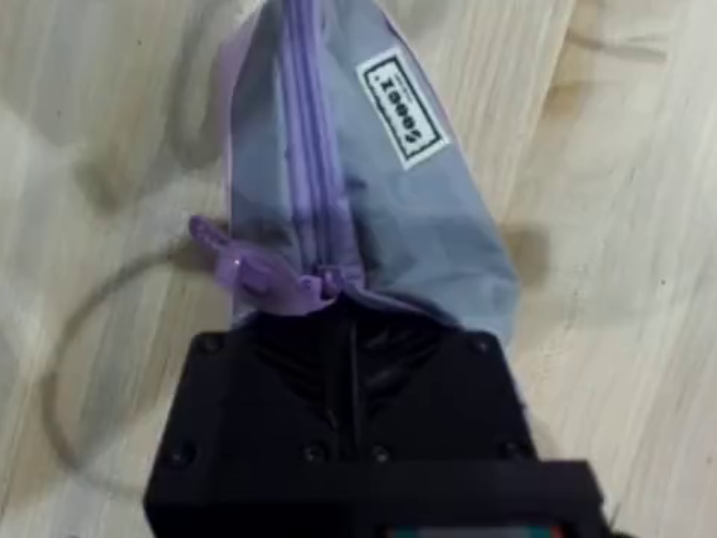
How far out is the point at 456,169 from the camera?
193 mm

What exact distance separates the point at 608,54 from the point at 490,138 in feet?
0.208

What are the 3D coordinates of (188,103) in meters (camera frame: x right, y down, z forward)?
(-0.074, -0.072, 0.236)

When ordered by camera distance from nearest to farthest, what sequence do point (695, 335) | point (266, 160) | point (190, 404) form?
point (190, 404) < point (266, 160) < point (695, 335)

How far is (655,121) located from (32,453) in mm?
319

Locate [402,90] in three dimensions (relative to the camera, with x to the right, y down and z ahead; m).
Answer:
(0.015, -0.062, 0.189)

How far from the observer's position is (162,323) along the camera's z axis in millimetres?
244

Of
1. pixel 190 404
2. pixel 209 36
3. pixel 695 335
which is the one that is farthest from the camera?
pixel 695 335

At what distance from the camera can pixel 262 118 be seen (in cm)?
18.1

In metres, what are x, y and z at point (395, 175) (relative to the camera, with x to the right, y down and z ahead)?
(0.012, -0.032, 0.184)

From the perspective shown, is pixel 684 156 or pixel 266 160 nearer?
pixel 266 160

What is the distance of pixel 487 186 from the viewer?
24.5cm

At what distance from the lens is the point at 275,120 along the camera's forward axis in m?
0.179

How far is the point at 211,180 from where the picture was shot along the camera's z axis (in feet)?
0.785

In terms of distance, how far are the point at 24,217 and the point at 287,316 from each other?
14.5cm

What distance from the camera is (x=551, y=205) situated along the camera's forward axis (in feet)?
0.812

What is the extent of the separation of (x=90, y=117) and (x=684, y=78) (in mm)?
263

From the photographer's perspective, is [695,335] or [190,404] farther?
[695,335]

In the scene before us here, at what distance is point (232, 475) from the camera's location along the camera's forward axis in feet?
0.369

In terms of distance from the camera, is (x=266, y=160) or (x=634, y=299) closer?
(x=266, y=160)

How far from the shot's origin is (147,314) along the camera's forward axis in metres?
0.243

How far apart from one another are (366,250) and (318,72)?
0.061 metres

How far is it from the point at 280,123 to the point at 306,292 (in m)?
0.057
